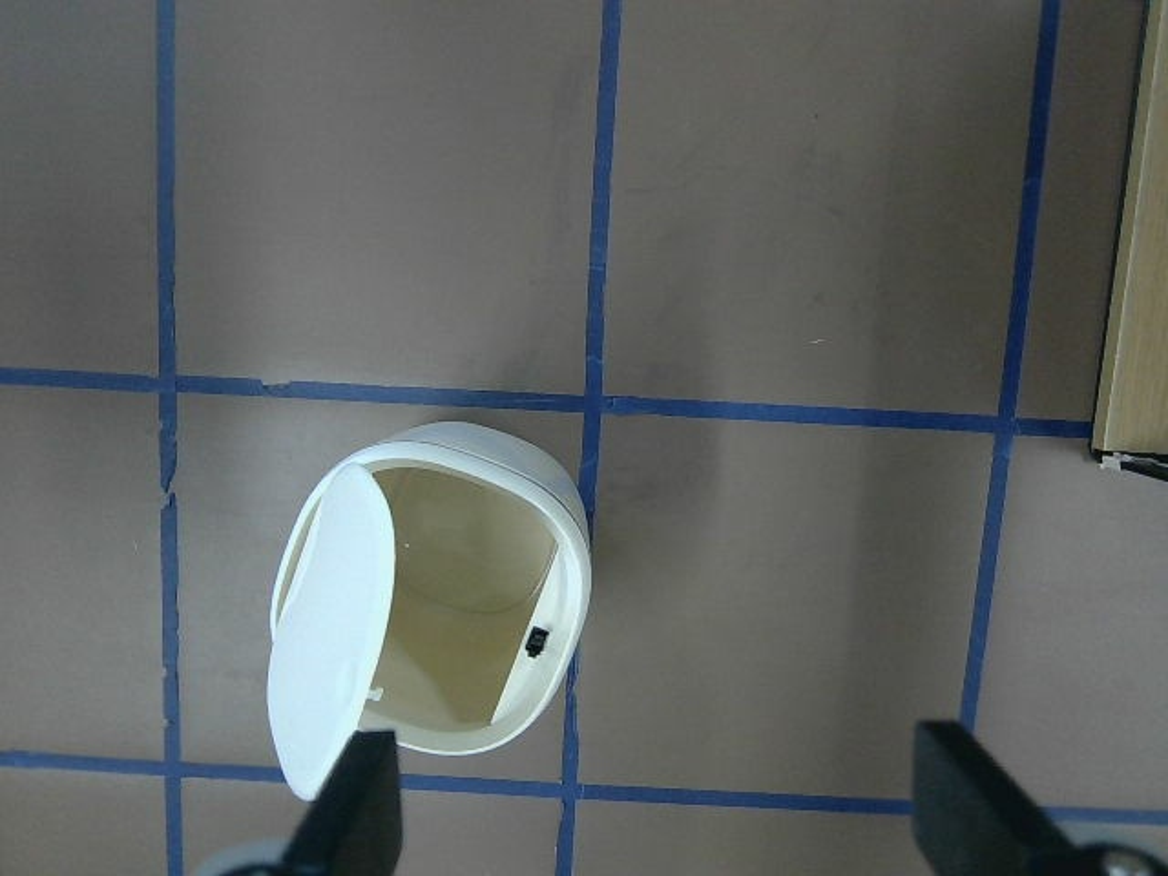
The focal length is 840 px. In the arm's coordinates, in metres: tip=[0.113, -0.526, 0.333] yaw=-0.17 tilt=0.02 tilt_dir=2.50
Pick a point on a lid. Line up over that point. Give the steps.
Lid: at (331, 628)
Spot straight below the gripper: (621, 490)
Error right in the picture ~ -0.111 m
Error up in the picture ~ -0.022 m
Picture right, in the arm's axes = (cos(yaw), sin(yaw)) = (cos(-0.17), sin(-0.17)) = (0.986, -0.169)
Picture up, in the arm's axes = (-sin(yaw), cos(yaw)) = (0.169, 0.986)
Move = error right * picture right + error up * picture up = -0.111 * (0.986, -0.169) + (-0.022) * (0.169, 0.986) = (-0.113, -0.003) m
Target = tip + move = (0.113, -0.526) + (-0.113, -0.003) = (0.000, -0.529) m
Length of the move = sqrt((-0.113)**2 + (-0.003)**2) = 0.113 m
Lined up already (within 0.02 m)? 0.113 >= 0.02, so no
